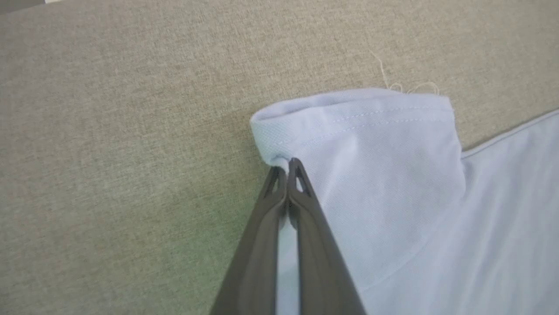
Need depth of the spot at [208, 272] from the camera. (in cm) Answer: The spot at [208, 272] sits about 10.4 cm away.
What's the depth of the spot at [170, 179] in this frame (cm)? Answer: Its depth is about 10.5 cm.
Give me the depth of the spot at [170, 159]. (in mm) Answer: The spot at [170, 159] sits about 106 mm away.
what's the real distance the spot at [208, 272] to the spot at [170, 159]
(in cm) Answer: Best guess: 5.9 cm.
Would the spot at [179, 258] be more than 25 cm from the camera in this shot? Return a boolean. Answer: false
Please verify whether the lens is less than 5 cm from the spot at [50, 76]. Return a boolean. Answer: false
